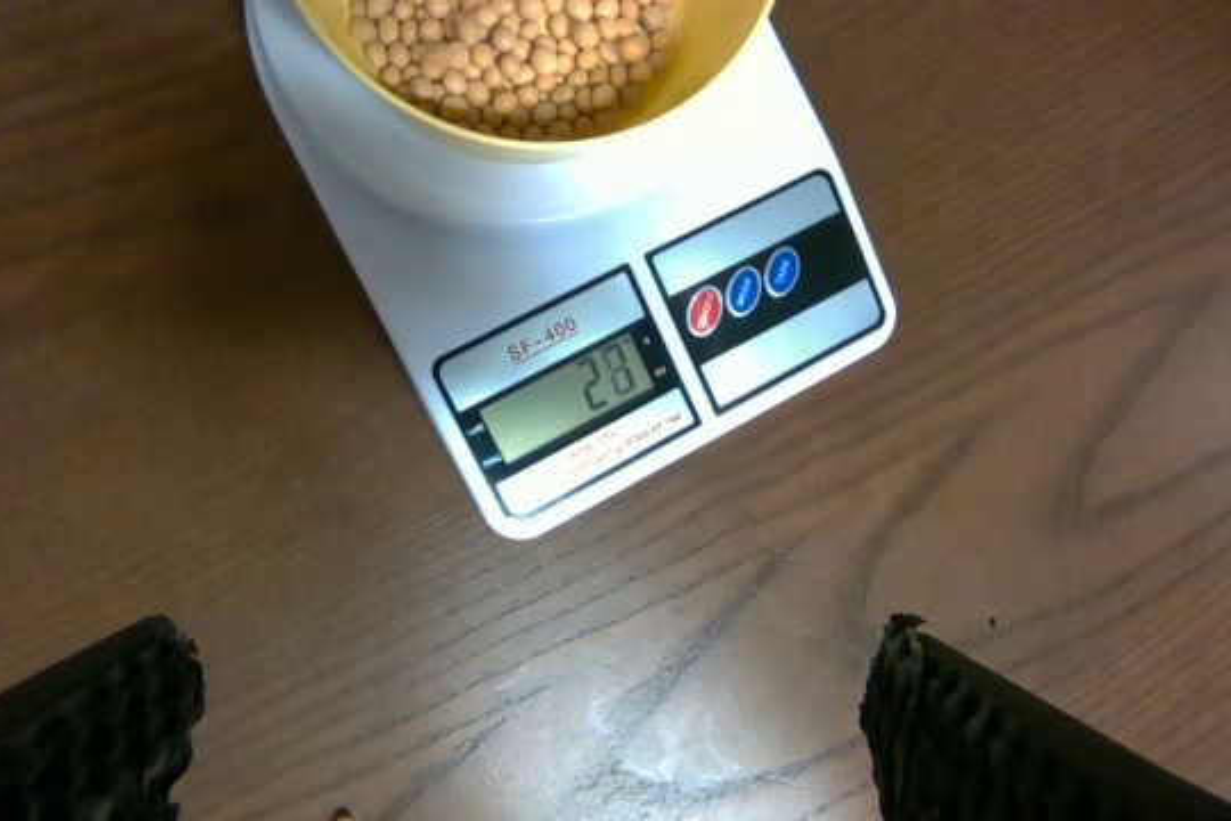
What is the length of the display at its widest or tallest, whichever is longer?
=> Approx. 5.1 cm.
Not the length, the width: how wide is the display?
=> Approx. 1.8 cm.
